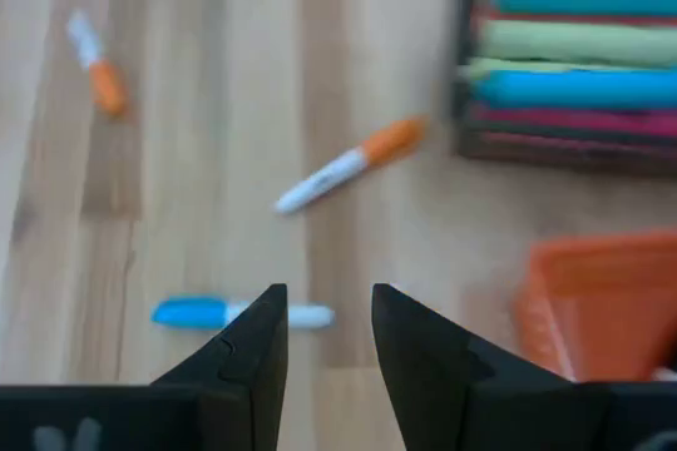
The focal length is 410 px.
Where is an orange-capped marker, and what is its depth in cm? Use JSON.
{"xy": [391, 143], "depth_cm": 20.9}
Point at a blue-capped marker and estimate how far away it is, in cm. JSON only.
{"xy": [187, 312], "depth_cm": 19.6}
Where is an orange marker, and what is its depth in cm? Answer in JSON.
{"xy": [107, 83], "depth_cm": 24.8}
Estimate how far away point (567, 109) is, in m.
0.179
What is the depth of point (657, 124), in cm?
17.6
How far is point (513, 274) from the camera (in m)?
0.190
